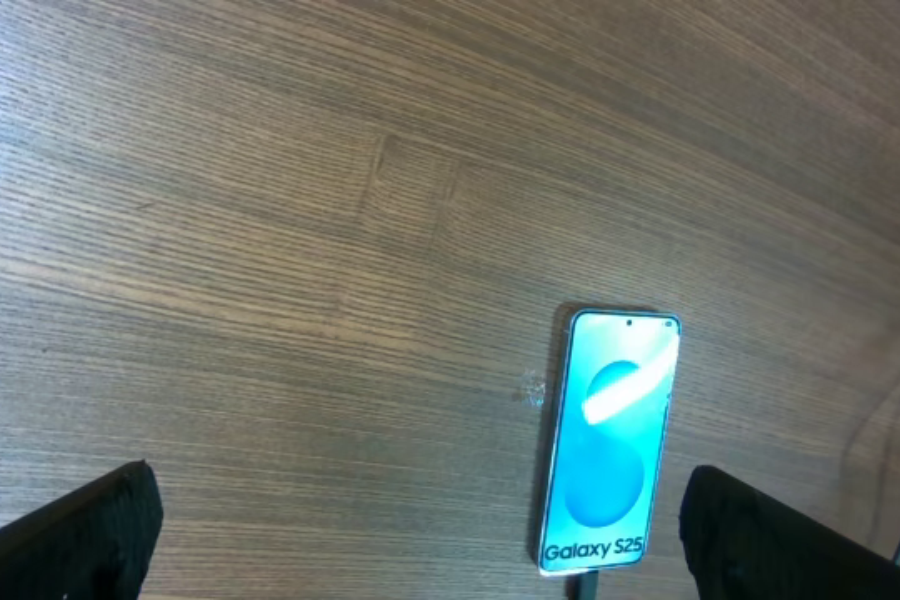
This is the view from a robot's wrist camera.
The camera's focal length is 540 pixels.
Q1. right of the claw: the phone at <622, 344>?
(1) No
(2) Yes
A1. (2)

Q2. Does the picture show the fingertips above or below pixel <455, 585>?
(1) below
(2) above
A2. (2)

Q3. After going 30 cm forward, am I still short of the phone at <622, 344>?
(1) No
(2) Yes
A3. (1)

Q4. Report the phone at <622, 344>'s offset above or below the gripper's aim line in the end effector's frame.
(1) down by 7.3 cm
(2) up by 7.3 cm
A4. (1)

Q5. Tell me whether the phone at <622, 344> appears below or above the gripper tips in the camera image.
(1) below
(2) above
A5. (2)

